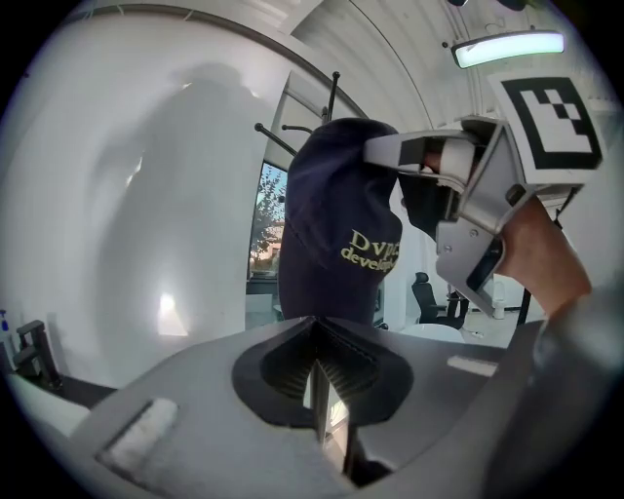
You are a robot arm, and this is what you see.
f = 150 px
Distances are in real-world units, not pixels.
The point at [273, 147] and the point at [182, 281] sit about 32.1 inches from each other.
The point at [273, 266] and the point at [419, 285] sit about 84.6 inches from each other.
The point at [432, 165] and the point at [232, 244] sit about 18.7 inches from each other.
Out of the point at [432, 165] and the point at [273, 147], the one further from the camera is the point at [273, 147].
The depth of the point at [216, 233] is 15.3 inches.
